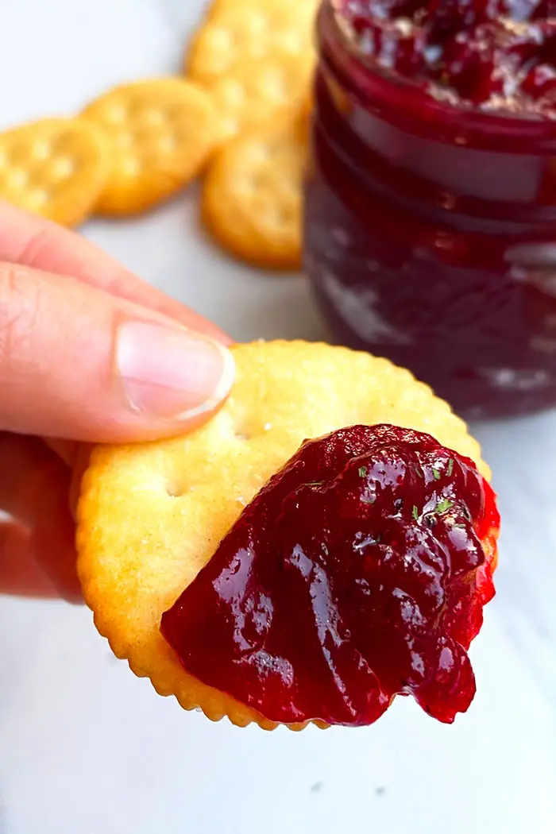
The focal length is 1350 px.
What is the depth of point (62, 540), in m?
0.198
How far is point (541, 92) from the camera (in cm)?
16.2
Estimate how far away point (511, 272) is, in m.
0.171
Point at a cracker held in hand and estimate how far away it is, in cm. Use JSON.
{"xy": [217, 484], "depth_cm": 14.9}
